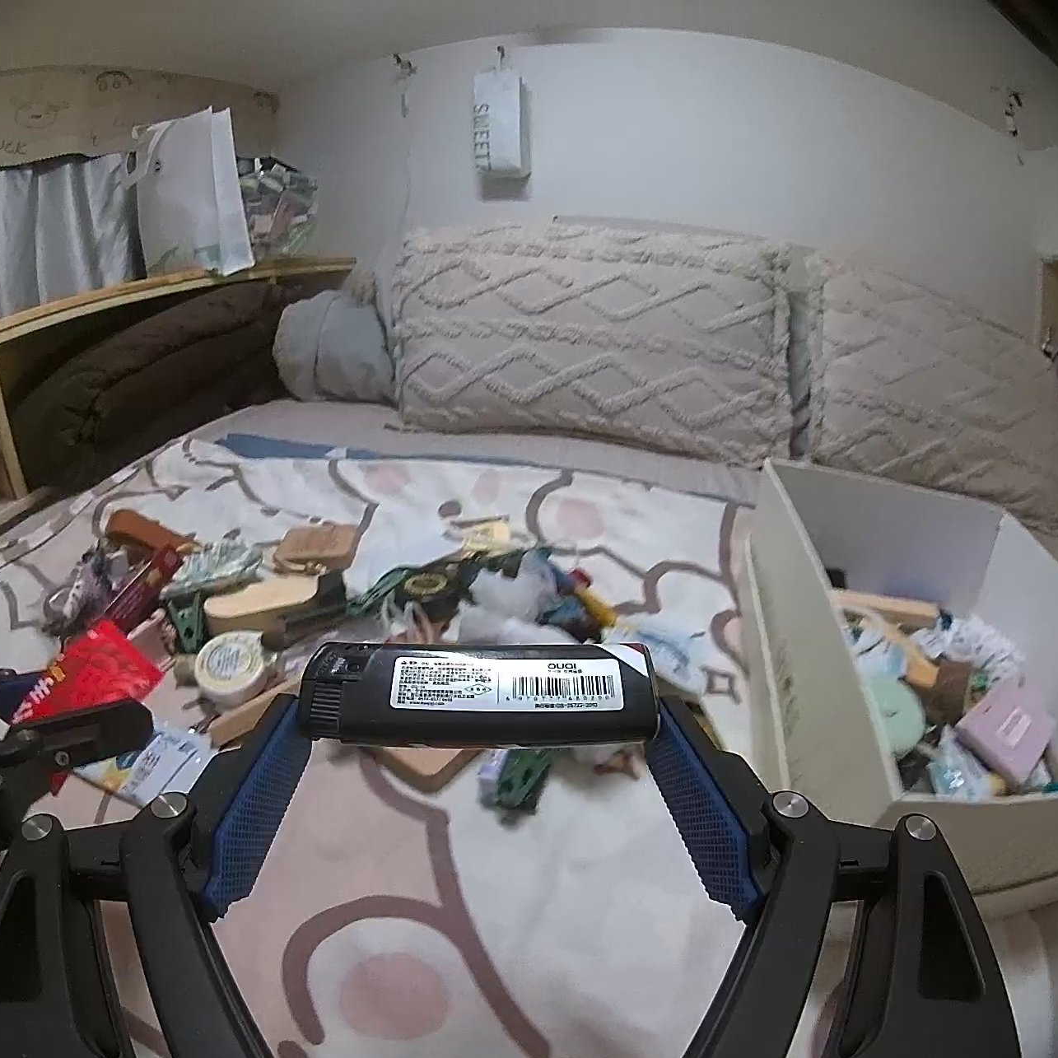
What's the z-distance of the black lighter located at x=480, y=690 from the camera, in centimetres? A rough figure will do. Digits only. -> 11
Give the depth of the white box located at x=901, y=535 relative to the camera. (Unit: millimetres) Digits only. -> 318
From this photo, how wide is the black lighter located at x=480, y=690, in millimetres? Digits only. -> 23
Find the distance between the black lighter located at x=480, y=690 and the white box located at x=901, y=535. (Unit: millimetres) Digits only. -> 416
